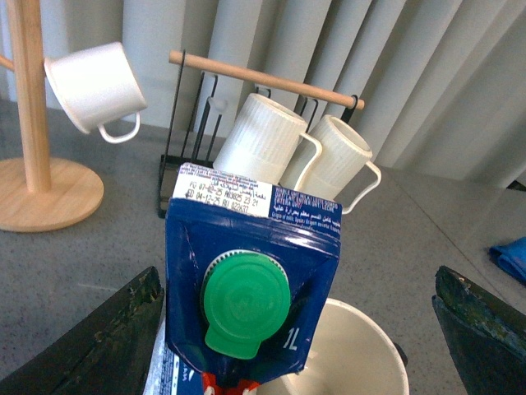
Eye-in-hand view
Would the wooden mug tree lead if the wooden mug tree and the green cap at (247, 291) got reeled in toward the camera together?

no

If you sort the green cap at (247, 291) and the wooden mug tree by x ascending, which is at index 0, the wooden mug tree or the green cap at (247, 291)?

the wooden mug tree

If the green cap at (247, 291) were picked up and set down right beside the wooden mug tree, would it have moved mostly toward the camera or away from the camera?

away from the camera

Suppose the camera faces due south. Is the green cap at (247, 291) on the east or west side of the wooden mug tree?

west

